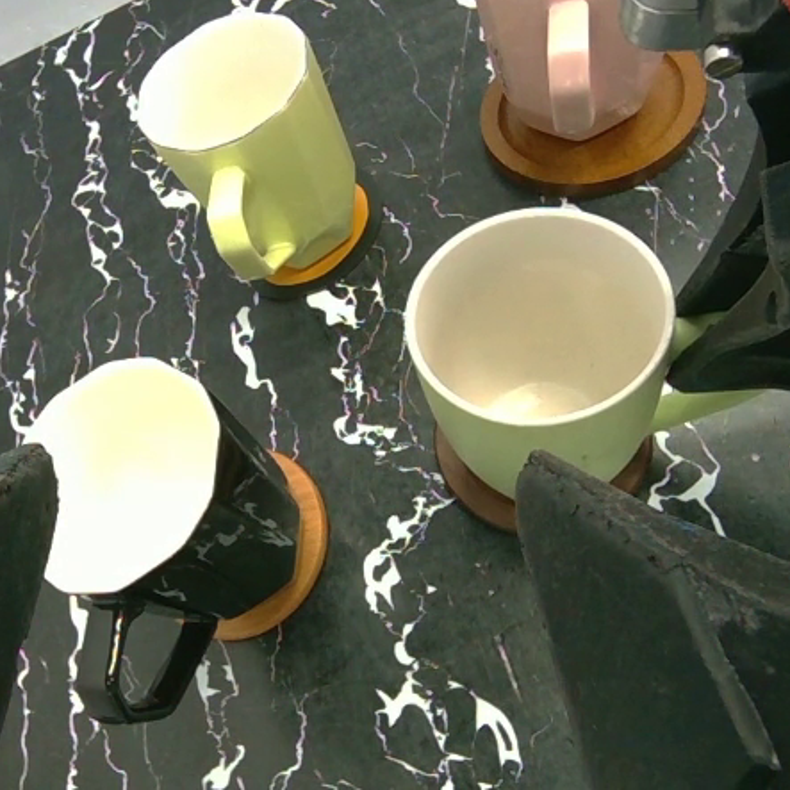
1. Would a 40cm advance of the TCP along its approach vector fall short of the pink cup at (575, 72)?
no
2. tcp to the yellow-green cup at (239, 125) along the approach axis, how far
21.3cm
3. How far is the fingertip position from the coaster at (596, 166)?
29.4cm
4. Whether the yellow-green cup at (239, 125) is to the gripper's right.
no
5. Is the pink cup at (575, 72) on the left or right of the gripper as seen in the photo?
right
